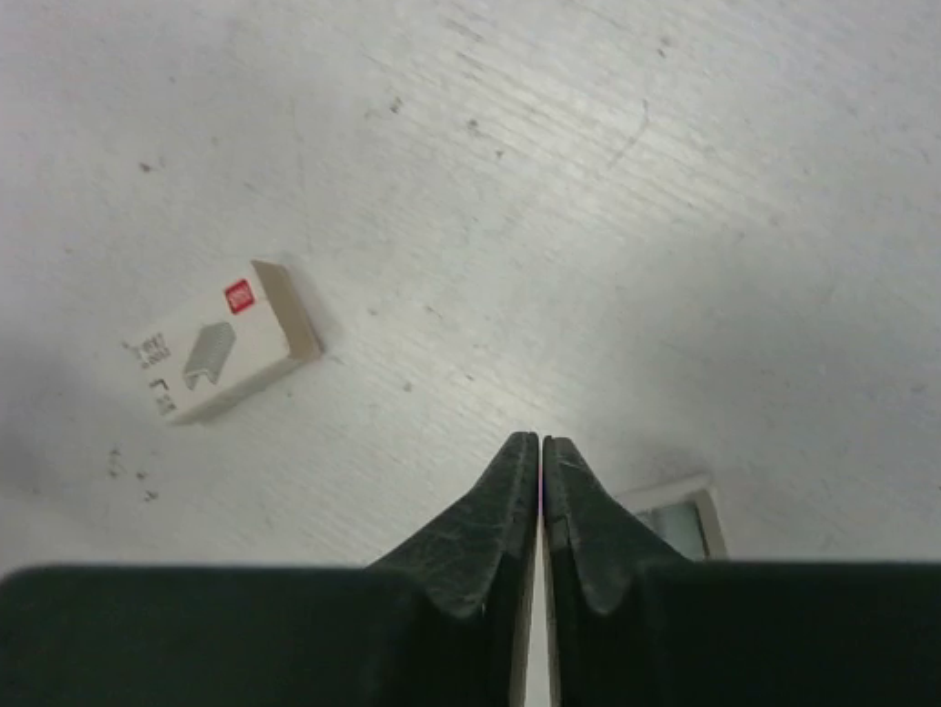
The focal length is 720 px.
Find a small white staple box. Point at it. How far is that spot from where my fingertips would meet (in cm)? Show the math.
Where the fingertips would meet: at (539, 450), depth ≈ 14.9 cm
Small white staple box: at (242, 334), depth ≈ 20.6 cm
Ahead = object depth − fingertip depth = 20.6 − 14.9 = 5.7 cm
Right of the fingertips ≈ -8.7 cm
Down from the fingertips ≈ -2.6 cm
Distance = √(ahead² + right² + down²) = √(5.7² + (-8.7)² + (-2.6)²) = 10.7 cm
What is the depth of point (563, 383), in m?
0.210
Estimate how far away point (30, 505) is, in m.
0.250
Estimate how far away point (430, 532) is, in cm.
9.1
